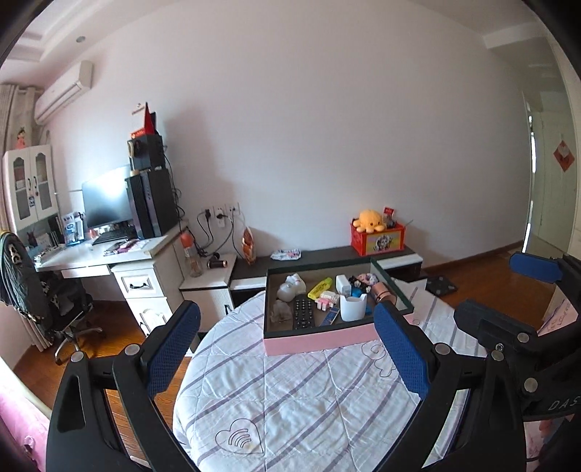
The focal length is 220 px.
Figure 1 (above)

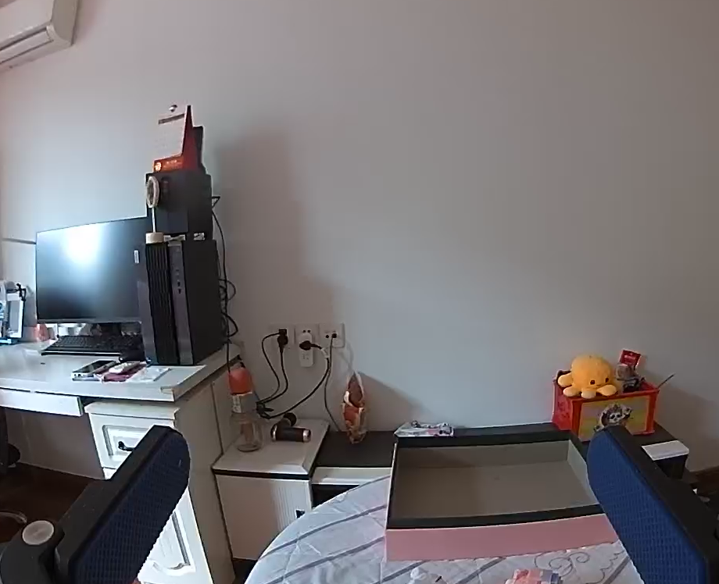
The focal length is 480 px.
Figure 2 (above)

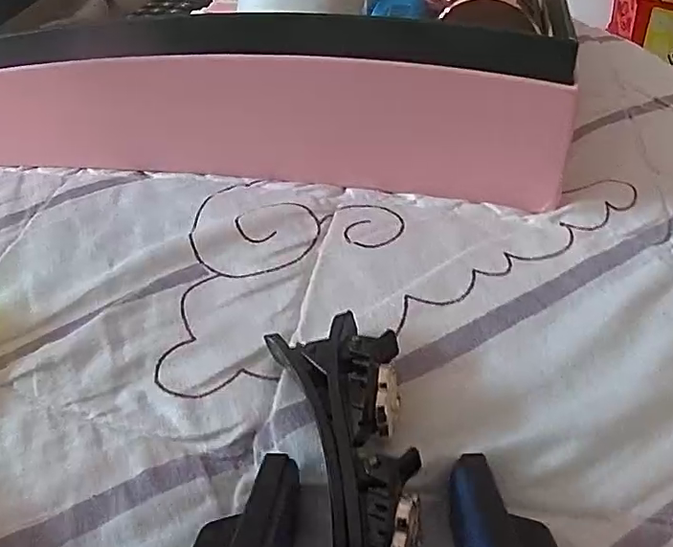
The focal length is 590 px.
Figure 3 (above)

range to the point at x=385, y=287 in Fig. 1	446 mm
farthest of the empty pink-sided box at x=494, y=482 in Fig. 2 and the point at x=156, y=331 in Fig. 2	The point at x=156, y=331 in Fig. 2
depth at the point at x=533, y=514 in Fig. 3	107 mm
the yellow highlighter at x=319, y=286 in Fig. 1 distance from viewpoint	515 mm
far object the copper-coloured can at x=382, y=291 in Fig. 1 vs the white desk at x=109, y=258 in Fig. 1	The white desk
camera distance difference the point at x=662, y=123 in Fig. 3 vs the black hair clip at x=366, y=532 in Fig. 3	120 mm
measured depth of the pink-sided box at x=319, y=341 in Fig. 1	358 mm
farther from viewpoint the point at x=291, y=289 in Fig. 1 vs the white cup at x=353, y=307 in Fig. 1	The point at x=291, y=289 in Fig. 1
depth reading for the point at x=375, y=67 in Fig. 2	1564 mm
